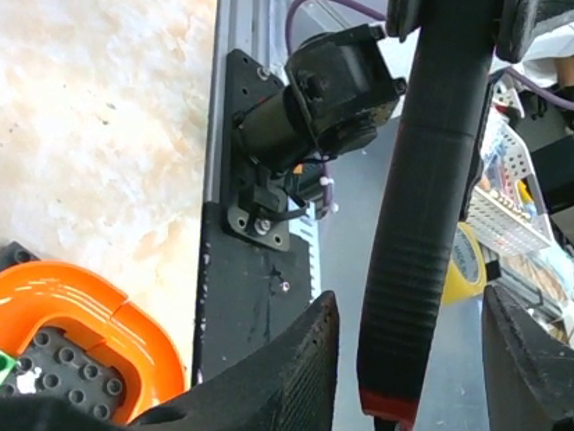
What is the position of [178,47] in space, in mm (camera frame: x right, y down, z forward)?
(-89, -144, 547)

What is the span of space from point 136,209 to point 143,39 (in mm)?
157

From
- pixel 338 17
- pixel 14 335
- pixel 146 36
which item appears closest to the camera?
pixel 14 335

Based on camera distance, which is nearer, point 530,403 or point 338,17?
point 530,403

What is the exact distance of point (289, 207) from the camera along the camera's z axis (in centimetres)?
55.8

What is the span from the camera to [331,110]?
46.1cm

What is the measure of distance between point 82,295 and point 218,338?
4.73 inches

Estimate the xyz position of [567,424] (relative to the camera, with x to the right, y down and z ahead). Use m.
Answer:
(0.031, 0.023, 0.061)

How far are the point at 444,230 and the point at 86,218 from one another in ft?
1.08

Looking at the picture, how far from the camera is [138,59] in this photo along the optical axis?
504 mm

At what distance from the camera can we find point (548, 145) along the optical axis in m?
3.99

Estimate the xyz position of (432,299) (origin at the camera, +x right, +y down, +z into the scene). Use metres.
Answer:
(0.031, 0.018, 0.122)

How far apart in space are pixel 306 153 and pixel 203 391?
0.44m

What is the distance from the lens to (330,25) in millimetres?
795

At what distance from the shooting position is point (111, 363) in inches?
14.27

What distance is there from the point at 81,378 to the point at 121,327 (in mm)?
33

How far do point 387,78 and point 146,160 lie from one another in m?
0.19

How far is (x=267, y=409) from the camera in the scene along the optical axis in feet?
0.26

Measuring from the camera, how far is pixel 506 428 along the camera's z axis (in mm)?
95

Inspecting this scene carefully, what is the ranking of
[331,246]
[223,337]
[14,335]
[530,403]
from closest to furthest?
[530,403] < [14,335] < [223,337] < [331,246]

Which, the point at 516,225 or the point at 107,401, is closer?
the point at 107,401

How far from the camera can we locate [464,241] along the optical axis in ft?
2.42

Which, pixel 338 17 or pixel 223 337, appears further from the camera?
pixel 338 17
